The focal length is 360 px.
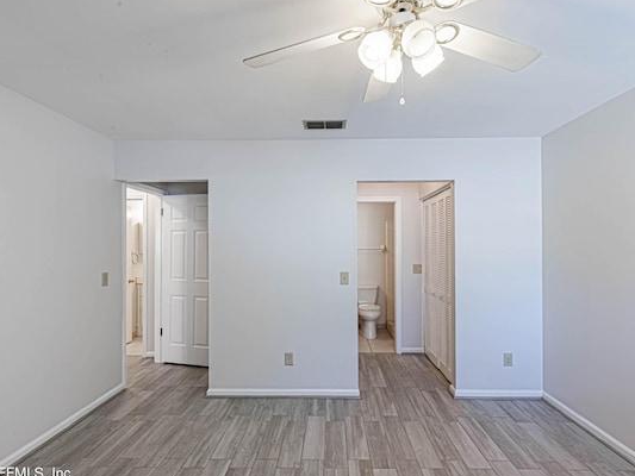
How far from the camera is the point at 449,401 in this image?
3.16 metres

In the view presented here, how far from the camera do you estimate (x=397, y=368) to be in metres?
4.04

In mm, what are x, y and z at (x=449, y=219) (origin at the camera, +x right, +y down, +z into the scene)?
(1296, -180, 3496)

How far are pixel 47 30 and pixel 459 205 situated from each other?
10.1ft

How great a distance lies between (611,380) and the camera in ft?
7.90

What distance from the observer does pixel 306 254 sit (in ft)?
10.8

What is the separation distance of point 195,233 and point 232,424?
218 cm

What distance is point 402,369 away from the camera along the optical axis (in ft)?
13.1

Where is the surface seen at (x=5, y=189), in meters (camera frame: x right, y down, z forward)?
(-1.95, -0.30, 2.27)

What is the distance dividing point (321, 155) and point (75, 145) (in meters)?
2.01

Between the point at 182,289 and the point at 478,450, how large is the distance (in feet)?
10.9

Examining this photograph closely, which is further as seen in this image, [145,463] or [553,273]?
[553,273]

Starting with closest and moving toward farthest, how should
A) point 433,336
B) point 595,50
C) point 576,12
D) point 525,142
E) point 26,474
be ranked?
1. point 576,12
2. point 595,50
3. point 26,474
4. point 525,142
5. point 433,336

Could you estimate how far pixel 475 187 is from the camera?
3.28 meters

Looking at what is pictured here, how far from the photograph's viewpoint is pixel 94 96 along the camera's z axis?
2416 millimetres

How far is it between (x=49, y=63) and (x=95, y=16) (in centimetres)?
64

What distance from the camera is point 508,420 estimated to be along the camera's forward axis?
111 inches

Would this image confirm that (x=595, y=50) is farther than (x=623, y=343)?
No

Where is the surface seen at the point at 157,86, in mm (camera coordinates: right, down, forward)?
(-990, -944, 2251)

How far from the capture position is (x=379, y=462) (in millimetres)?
2267

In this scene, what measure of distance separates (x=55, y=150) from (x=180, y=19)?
175 centimetres

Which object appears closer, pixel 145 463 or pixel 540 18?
pixel 540 18

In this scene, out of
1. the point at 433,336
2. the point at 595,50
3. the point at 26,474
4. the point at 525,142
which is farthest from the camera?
the point at 433,336
